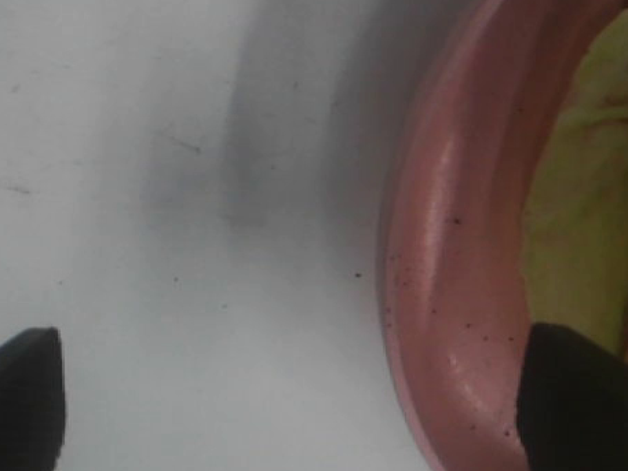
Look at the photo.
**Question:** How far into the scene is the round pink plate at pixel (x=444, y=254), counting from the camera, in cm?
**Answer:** 19.7 cm

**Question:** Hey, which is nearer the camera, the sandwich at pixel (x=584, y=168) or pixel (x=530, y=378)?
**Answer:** pixel (x=530, y=378)

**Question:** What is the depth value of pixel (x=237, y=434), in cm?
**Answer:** 21.0 cm

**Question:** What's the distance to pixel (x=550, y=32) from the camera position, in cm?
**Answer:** 18.0 cm

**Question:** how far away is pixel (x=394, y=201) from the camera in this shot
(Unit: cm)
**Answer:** 18.4 cm

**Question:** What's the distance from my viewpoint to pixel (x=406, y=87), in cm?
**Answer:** 18.5 cm

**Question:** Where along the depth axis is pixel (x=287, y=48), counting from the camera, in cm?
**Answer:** 17.7 cm

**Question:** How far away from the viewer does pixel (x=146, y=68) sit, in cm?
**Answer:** 17.2 cm

